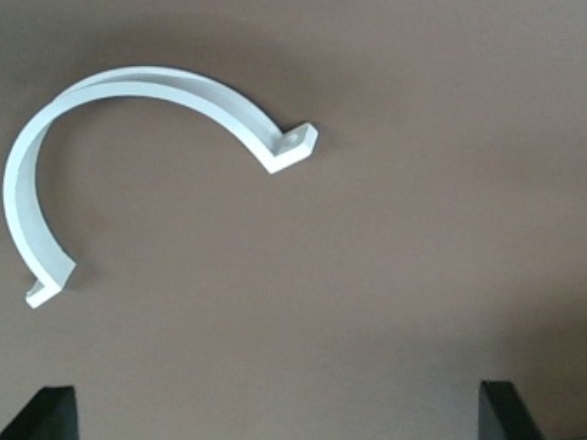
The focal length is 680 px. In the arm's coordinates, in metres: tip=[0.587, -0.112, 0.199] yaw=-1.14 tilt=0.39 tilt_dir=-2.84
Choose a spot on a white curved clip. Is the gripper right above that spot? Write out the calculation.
White curved clip: pixel (149, 82)
Going straight down, the gripper lands at: (324, 79)
Gap right in the picture: about -0.086 m
Gap up in the picture: about 0.004 m
Picture right, in the arm's axes = (cos(yaw), sin(yaw)) = (cos(-1.14), sin(-1.14)) = (0.418, -0.909)
Picture up, in the arm's axes = (-sin(yaw), cos(yaw)) = (0.909, 0.418)
Move = gap right * picture right + gap up * picture up = -0.086 * (0.418, -0.909) + 0.004 * (0.909, 0.418) = (-0.032, 0.080) m
Target = tip + move = (0.587, -0.112) + (-0.032, 0.080) = (0.555, -0.032) m
Distance to move = sqrt((-0.032)^2 + 0.080^2) = 0.086 m
Lined up (within 0.02 m)? 0.086 >= 0.02, so no
